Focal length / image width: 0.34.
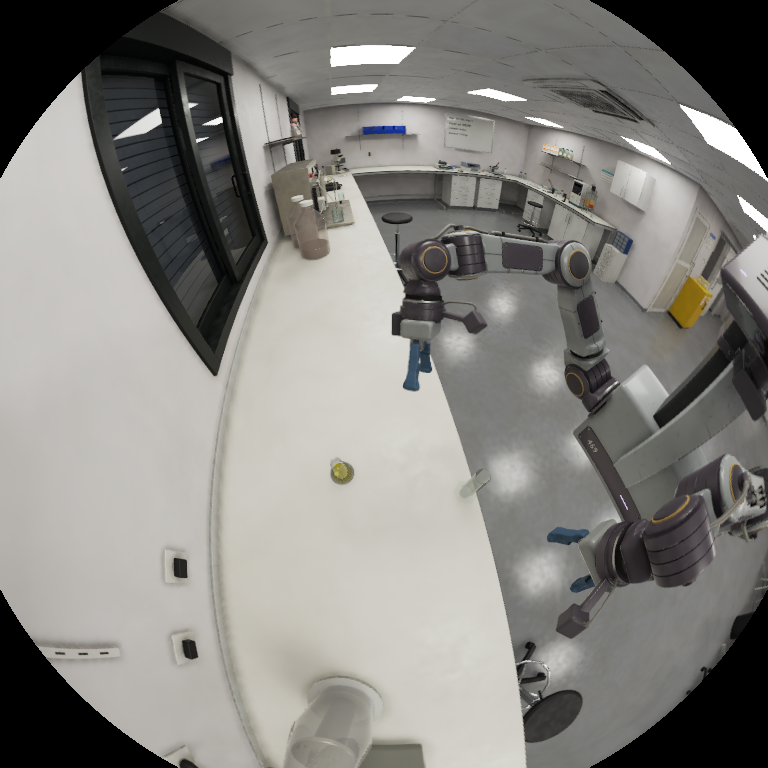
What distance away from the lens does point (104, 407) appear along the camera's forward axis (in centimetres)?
31.1

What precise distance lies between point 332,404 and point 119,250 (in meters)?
0.80

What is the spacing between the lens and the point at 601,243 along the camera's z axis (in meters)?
3.13

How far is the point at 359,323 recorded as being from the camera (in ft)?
3.62

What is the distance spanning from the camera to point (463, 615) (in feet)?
1.54

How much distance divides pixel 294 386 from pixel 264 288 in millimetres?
789

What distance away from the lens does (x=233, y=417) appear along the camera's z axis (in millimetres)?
845

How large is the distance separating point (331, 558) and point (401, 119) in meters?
6.53

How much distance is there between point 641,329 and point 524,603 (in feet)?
12.59

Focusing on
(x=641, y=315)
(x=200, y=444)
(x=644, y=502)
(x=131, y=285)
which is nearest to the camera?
(x=644, y=502)

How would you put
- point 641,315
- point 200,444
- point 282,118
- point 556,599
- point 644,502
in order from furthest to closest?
point 641,315 → point 282,118 → point 556,599 → point 200,444 → point 644,502

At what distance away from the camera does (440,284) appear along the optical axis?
2818mm

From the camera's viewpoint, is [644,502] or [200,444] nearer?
[644,502]

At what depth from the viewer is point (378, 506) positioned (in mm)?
667

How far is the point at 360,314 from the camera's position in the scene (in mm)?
1138

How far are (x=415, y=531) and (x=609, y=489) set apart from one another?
19.88 inches

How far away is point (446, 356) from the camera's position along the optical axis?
216.6 centimetres

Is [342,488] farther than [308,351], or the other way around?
[308,351]

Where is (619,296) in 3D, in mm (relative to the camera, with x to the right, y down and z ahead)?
(3844, -1428, 2887)

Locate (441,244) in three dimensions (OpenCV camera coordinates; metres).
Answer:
(0.080, -0.195, 0.325)

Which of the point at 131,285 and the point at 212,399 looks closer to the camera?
the point at 131,285

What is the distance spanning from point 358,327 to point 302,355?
0.862ft

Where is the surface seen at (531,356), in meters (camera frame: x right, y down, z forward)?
(1.357, -0.253, 2.145)
